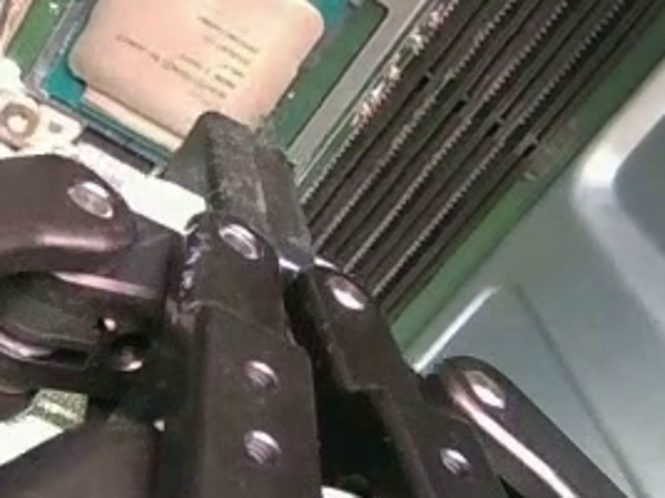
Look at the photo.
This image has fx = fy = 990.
So how far away from us is pixel <123, 446> in this picture (inches)?
=> 3.1 inches.
Distance of pixel <160, 133> from the lens (inches)?
=> 8.5 inches.
Need depth of pixel <579, 295> from the camera. Answer in inches.
=> 8.8 inches.
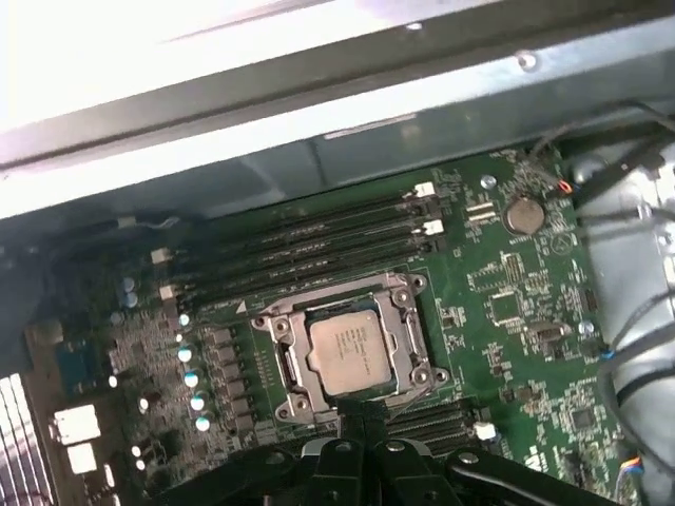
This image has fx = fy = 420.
So how far away from us is pixel <229, 92> in this picture (inches)?
=> 3.6 inches.
Distance of pixel <222, 413> from the lens (inches)?
=> 9.7 inches.
Need depth of pixel <497, 388> from the camera. Answer in inches.
=> 9.6 inches.
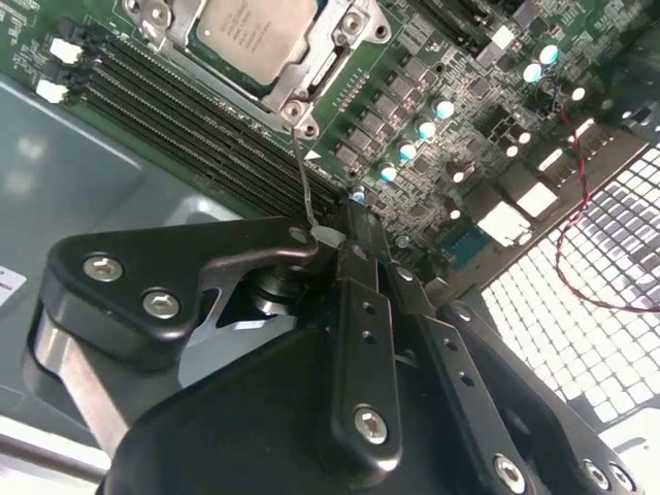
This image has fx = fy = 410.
So how far away from us is pixel <579, 422> in this picture (inches)?
=> 3.5 inches.
Distance of pixel <126, 341> from the lens (inches)?
=> 2.6 inches.
Need depth of pixel <79, 55> from the camera. Answer in inches.
=> 7.0 inches.
